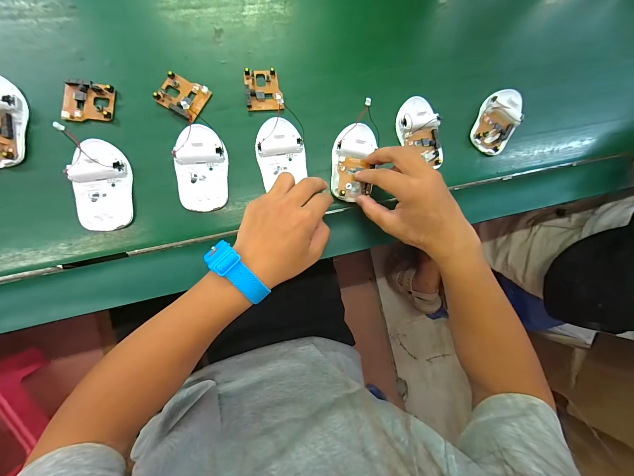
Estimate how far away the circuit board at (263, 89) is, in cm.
34.5
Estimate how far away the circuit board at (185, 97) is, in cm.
32.8
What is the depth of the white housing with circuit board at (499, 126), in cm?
38.9
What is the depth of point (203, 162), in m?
0.31
